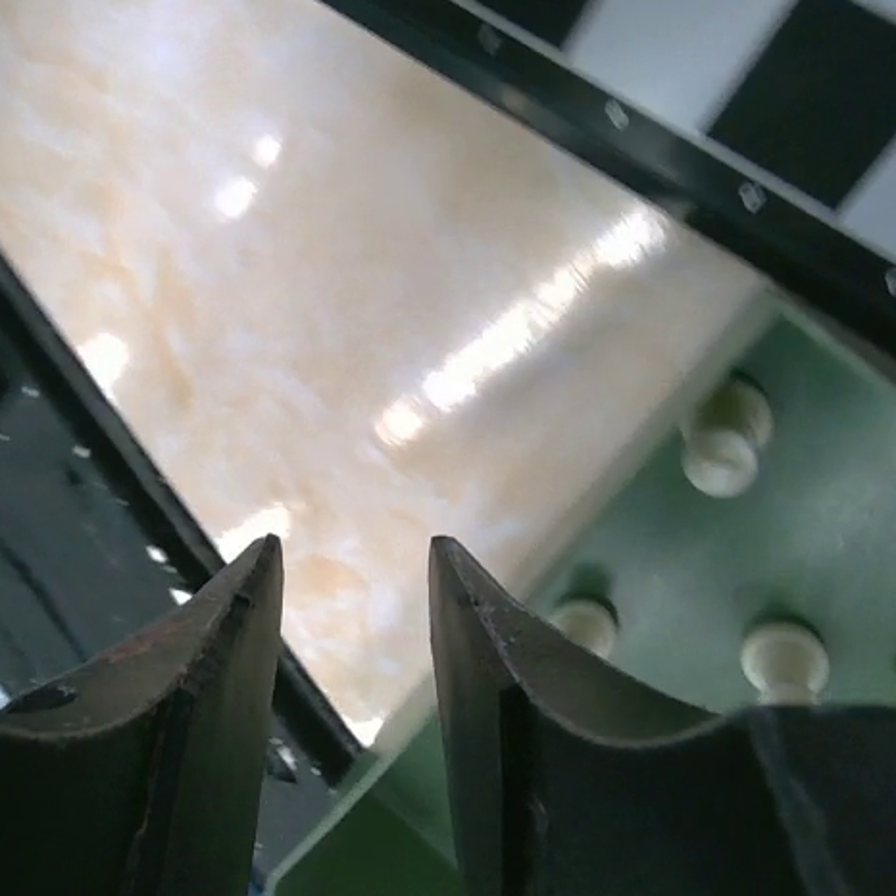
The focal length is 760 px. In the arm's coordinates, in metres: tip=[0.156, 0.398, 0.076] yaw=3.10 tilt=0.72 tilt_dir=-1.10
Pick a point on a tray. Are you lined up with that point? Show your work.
Tray: pixel (856, 531)
Going straight down, the gripper lands at: (454, 465)
Error right in the picture ≈ 0.098 m
Error up in the picture ≈ -0.003 m
Picture right, in the arm's axes = (cos(yaw), sin(yaw)) = (cos(3.10), sin(3.10)) = (-0.999, 0.042)
Picture up, in the arm's axes = (-sin(yaw), cos(yaw)) = (-0.042, -0.999)
Move = error right × picture right + error up × picture up = 0.098 × (-0.999, 0.042) + (-0.003) × (-0.042, -0.999) = (-0.098, 0.007) m
Target = tip + move = (0.156, 0.398) + (-0.098, 0.007) = (0.058, 0.405) m
Distance to move = √((-0.098)² + 0.007²) = 0.098 m
Lined up (within 0.02 m)? 0.098 ≥ 0.02, so no
